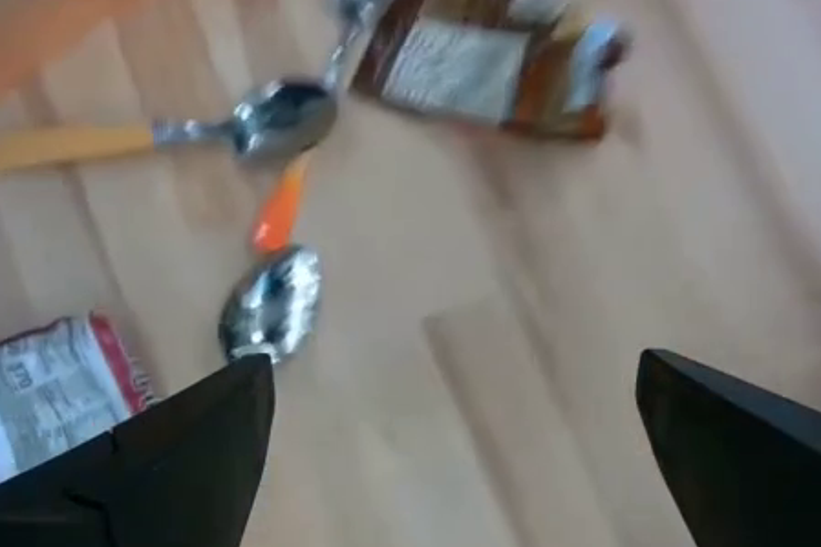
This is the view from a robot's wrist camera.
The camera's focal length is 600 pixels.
The side offset from the fingertips to the spoon seen at column 280, row 121 works out to 7.2 cm to the left.
In the camera picture, the jaws need to travel toward the spoon seen at column 280, row 121 by going up.
Measured along the approach axis, the fingertips are short of the spoon seen at column 280, row 121 by 18.7 cm.
